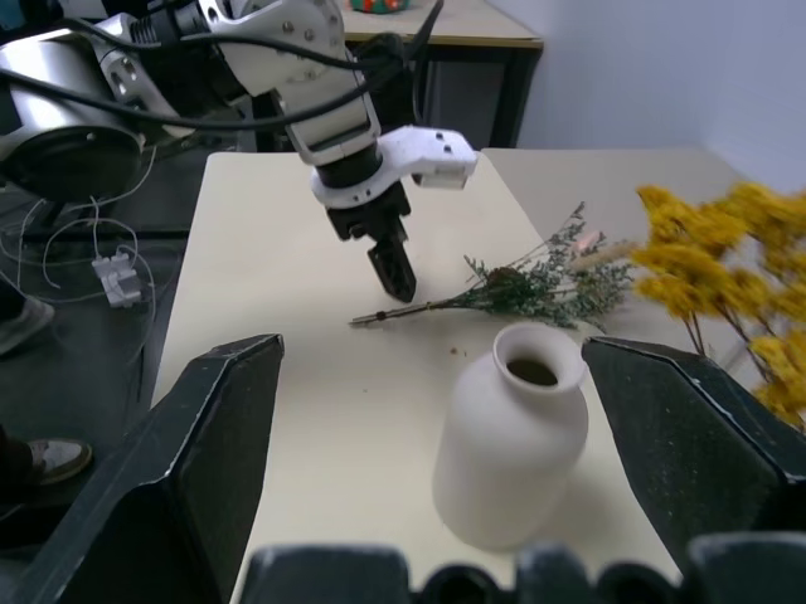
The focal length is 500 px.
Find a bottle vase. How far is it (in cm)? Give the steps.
Position in the image: (510, 434)
Opposite edges: (446, 420), (581, 454)
Apparent span = √((581 - 446)² + (454 - 420)²) = 139 px
Actual span ≈ 7.7 cm
Distance from the camera = focal length · actual span / apparent span = 500 · 7.7 / 139 = 27.7 cm
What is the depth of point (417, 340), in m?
0.453
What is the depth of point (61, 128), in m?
0.257
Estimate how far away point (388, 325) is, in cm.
46.4
